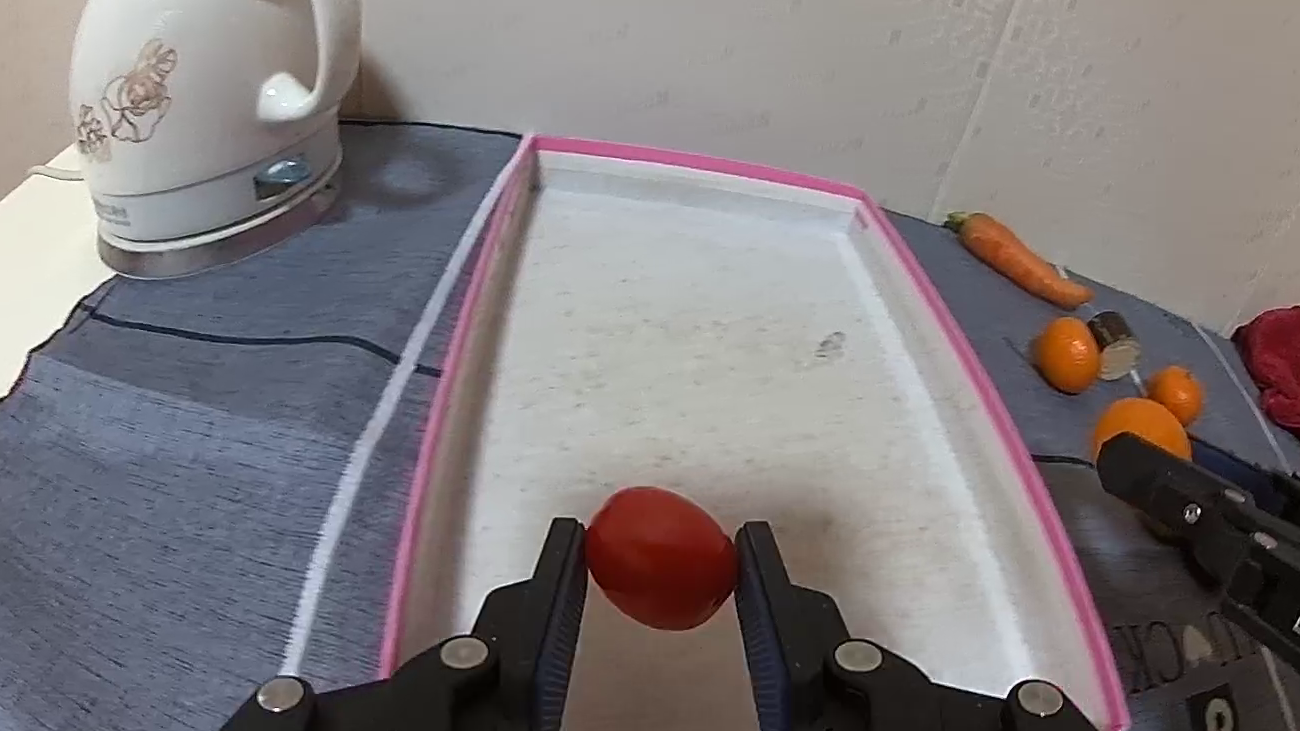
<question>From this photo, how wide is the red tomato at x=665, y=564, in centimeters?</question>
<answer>2.9 centimeters.</answer>
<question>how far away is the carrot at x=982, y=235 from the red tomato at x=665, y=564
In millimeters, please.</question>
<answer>353 millimeters.</answer>
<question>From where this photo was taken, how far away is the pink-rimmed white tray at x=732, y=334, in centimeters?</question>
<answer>25.3 centimeters.</answer>
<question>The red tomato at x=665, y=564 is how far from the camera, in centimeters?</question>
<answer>10.6 centimeters.</answer>
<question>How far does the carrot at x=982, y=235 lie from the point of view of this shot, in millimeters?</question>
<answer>357 millimeters.</answer>
